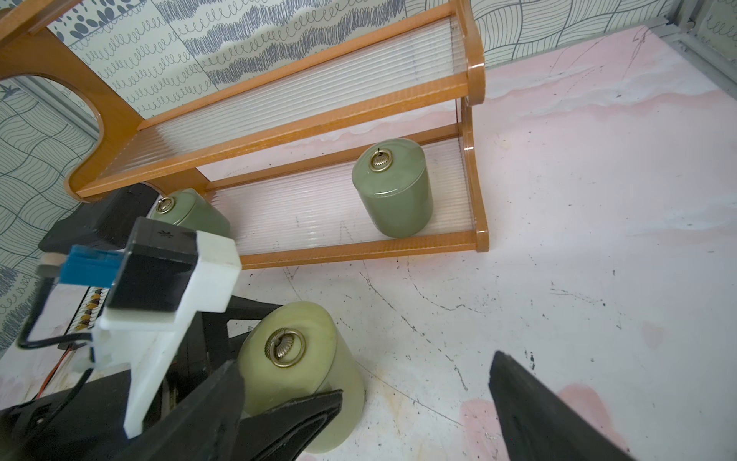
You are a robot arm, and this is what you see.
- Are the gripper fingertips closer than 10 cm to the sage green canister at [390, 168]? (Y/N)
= N.
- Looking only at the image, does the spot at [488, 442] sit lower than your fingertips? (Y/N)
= Y.
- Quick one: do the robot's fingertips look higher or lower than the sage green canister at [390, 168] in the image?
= Lower.
